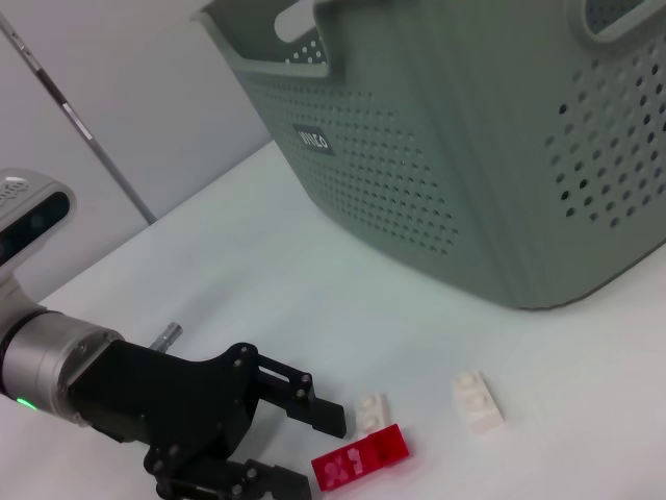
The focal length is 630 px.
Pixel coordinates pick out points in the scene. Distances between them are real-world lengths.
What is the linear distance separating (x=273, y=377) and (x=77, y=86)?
524 millimetres

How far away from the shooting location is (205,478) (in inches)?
11.24

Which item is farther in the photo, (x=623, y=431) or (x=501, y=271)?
(x=501, y=271)

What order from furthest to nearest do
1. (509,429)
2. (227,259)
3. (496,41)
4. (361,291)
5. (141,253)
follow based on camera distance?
(141,253) > (227,259) > (361,291) > (509,429) > (496,41)

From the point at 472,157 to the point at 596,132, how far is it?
0.059m

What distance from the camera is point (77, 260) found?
0.785 meters

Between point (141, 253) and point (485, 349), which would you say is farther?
point (141, 253)

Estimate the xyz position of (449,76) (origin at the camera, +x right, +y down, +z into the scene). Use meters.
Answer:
(0.046, -0.073, 0.264)

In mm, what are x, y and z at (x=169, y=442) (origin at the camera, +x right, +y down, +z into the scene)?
(-80, 89, 298)

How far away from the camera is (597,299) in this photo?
1.104 feet

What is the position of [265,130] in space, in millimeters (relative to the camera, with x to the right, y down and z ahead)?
(-98, -161, 836)

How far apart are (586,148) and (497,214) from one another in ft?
0.161

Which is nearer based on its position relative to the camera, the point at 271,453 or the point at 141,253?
the point at 271,453

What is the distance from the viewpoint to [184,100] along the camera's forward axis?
77.8 centimetres

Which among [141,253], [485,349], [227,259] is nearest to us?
[485,349]

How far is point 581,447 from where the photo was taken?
274mm

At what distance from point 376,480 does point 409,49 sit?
0.202 metres

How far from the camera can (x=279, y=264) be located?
21.35 inches

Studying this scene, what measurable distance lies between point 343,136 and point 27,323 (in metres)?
0.212

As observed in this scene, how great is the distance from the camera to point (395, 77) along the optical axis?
28.5cm

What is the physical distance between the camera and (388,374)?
36.7 cm

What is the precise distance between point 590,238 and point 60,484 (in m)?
0.377

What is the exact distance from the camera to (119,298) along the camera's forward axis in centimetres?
64.8
